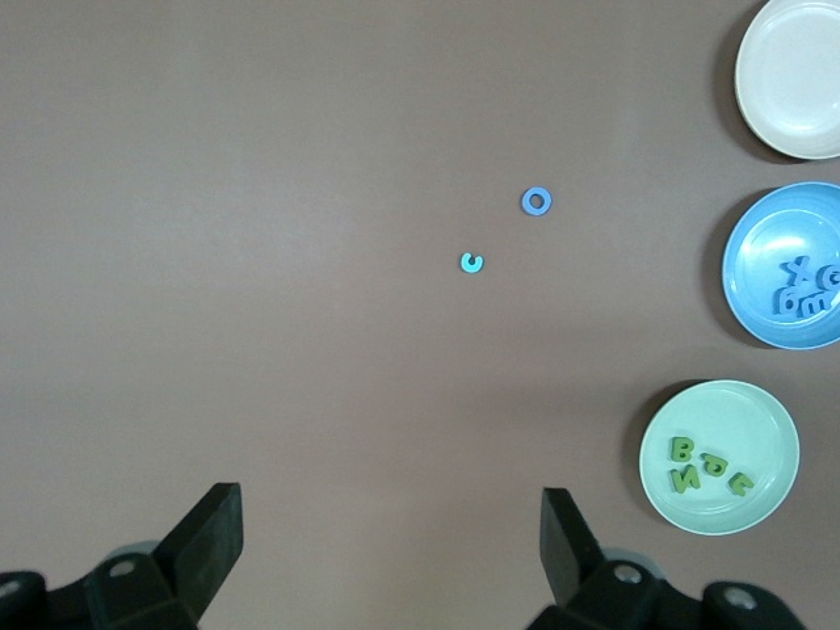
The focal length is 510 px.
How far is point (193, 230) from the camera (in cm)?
61.0
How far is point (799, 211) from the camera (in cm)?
60.4
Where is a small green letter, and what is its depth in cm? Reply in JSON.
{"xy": [680, 445], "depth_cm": 63.3}
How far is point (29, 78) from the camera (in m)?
0.59
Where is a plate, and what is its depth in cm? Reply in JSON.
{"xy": [733, 423], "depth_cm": 63.5}
